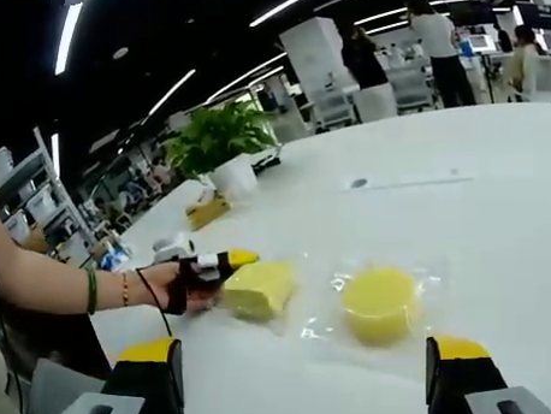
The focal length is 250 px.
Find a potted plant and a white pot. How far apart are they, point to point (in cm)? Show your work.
Potted plant: pixel (218, 139), depth ≈ 70.7 cm
White pot: pixel (233, 179), depth ≈ 78.7 cm
Difference across the image ≈ 12.0 cm
Depth difference = 78.7 - 70.7 = 8.0 cm
Total distance = √(difference across the image² + depth difference²) = √(12.0² + 8.0²) = 14.4 cm
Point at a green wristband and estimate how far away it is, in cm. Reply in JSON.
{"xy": [92, 273], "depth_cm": 27.9}
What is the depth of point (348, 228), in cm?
43.0
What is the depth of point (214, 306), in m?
0.397
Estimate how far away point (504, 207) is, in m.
0.295
